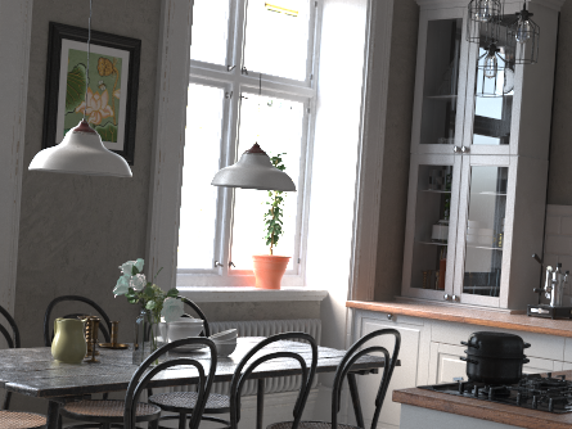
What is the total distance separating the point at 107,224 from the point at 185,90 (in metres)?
0.81

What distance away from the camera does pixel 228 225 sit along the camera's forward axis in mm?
6651

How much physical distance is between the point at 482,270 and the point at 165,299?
290cm

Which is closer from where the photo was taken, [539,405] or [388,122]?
[539,405]

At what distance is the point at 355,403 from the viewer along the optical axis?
16.7ft

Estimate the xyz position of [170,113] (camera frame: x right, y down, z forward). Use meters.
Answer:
(-0.58, -0.51, 5.80)

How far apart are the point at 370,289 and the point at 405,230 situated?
0.51 m

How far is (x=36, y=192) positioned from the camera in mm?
5301

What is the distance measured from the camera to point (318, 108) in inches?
280

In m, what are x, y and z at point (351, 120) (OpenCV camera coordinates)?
(0.40, -0.57, 6.91)

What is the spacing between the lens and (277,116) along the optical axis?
1195cm

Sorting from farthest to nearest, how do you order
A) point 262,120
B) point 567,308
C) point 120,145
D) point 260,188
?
point 262,120, point 567,308, point 120,145, point 260,188

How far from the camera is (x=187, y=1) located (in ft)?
19.2

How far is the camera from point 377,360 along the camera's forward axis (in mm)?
5051

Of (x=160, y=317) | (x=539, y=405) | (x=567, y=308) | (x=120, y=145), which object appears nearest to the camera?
(x=539, y=405)

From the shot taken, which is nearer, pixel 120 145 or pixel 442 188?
pixel 120 145

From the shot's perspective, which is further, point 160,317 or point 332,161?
point 332,161

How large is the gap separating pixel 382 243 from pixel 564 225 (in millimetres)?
1132

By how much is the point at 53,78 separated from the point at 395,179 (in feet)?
8.40

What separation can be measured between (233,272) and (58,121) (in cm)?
174

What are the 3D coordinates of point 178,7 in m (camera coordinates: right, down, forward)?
(-0.54, -1.04, 5.80)

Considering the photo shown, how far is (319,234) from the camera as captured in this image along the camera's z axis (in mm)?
7055

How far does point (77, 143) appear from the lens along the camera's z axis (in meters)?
4.27
